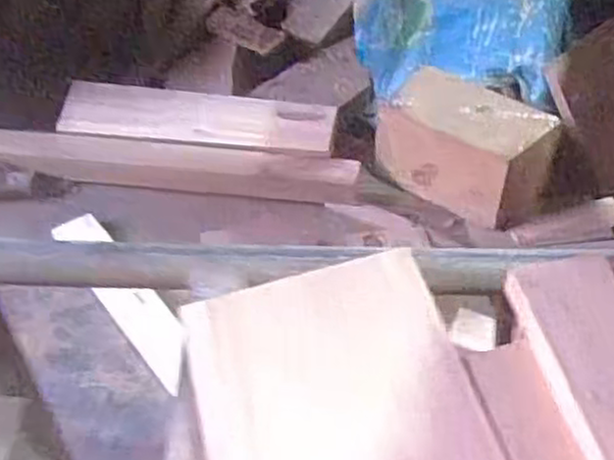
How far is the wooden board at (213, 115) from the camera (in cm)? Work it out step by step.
Opposite edges: (63, 106), (333, 131)
Real span ≈ 38.7 cm
Apparent span = √((333 - 63)² + (131 - 106)²) = 271 px
Focal length ≈ 760 px
Distance = focal length × real span / apparent span = 760 × 38.7 / 271 = 108.5 cm
